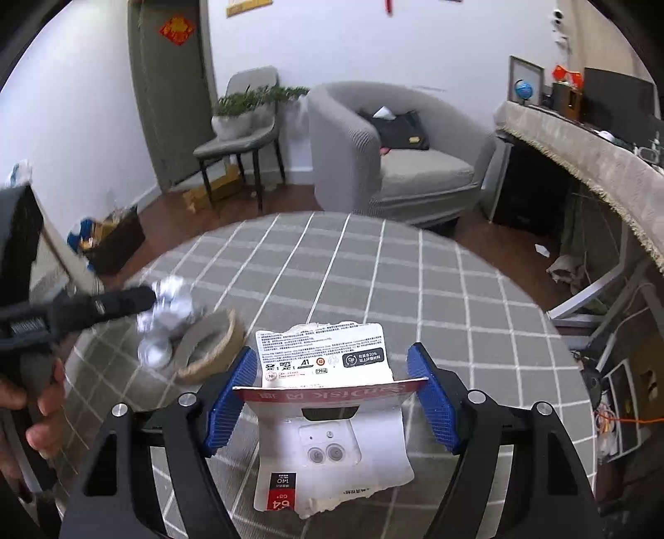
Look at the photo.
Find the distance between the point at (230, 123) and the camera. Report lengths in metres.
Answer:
1.050 metres
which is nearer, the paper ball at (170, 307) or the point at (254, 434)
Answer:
the point at (254, 434)
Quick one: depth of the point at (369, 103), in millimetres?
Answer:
1028 millimetres
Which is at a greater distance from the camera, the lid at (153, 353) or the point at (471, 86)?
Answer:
the point at (471, 86)
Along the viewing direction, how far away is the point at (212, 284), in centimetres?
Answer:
22.1 centimetres
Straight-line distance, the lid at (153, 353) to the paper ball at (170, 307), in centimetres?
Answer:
5.5 centimetres
